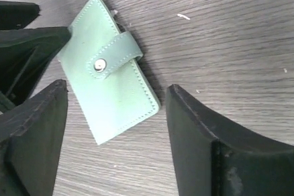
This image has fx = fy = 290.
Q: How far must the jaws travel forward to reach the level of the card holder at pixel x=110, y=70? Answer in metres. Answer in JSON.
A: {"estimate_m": 0.045}
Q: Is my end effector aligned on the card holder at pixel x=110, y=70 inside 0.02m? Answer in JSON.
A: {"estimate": false}
